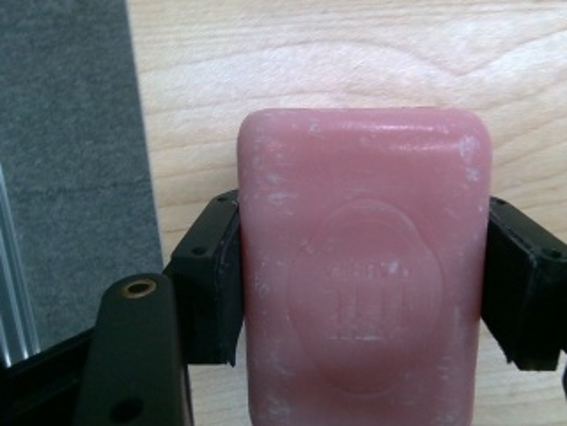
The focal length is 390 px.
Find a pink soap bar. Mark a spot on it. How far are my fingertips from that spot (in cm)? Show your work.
Where the fingertips would meet: at (351, 220), depth ≈ 11.2 cm
Pink soap bar: at (365, 180), depth ≈ 7.2 cm
Forward = object depth - fingertip depth = 7.2 - 11.2 = -4.0 cm
Right of the fingertips ≈ -0.1 cm
Down from the fingertips ≈ -0.8 cm
Straight-line distance = √(forward² + right² + down²) = √((-4.0)² + (-0.1)² + (-0.8)²) = 4.1 cm
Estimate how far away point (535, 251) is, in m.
0.07
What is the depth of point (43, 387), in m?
0.06
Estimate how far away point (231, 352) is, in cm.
7.8
